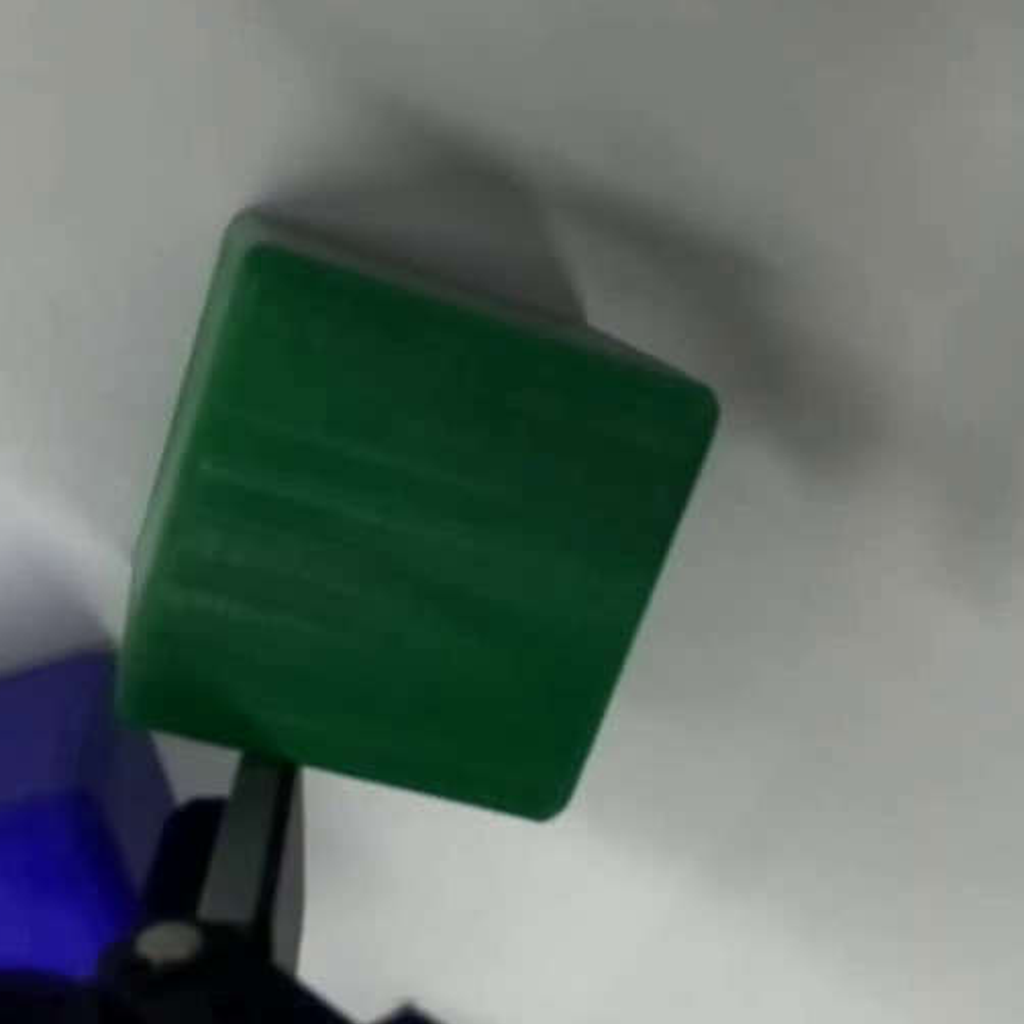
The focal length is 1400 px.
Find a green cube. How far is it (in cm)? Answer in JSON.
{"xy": [425, 513], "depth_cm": 13.9}
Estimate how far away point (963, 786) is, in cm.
21.8
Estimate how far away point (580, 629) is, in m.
0.14
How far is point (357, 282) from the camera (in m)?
0.13
